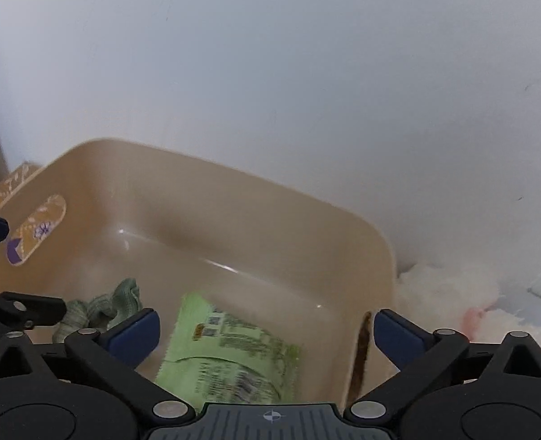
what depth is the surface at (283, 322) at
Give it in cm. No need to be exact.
Approximately 30 centimetres.
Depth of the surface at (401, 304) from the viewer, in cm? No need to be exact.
26 centimetres or so.
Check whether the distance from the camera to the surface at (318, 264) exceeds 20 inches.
No.
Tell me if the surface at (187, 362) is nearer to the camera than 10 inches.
Yes.
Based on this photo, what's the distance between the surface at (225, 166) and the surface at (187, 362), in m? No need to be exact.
Roughly 0.16 metres.
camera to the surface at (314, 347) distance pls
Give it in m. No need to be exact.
Close to 0.29 metres.
